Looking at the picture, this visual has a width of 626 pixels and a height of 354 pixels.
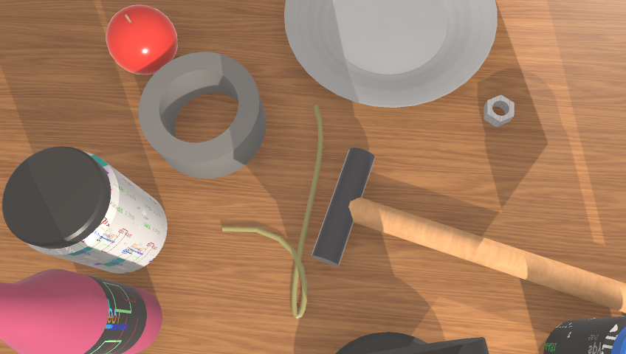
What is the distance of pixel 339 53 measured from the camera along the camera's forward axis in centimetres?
53.7

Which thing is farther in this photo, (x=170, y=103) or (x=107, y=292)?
(x=170, y=103)

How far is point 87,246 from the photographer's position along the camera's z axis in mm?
370

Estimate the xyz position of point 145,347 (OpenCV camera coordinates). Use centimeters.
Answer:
(-15.2, 15.4, 45.5)

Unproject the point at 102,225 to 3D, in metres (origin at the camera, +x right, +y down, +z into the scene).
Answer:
(-0.154, 0.036, 0.371)

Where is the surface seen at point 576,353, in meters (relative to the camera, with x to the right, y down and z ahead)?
(0.197, 0.132, 0.377)

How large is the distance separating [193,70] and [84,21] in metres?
0.18

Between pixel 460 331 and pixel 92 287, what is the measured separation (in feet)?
1.01

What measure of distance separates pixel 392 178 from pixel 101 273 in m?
0.29

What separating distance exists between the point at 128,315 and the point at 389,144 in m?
0.29

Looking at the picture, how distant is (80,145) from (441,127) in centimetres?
37.2

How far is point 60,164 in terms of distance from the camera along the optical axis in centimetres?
36.9

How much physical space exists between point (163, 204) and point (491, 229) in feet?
1.04

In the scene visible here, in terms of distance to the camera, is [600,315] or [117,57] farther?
[117,57]

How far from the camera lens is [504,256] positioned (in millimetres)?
444

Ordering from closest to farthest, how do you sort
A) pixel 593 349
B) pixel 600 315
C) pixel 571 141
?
pixel 593 349 → pixel 600 315 → pixel 571 141

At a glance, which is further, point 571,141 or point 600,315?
point 571,141

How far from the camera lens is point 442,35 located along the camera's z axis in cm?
53.8

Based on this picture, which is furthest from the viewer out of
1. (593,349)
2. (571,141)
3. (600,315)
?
(571,141)

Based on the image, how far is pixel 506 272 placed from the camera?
0.45m

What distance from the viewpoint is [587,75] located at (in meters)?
0.52

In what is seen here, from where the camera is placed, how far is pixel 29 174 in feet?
1.21

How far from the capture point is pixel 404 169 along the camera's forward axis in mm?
499
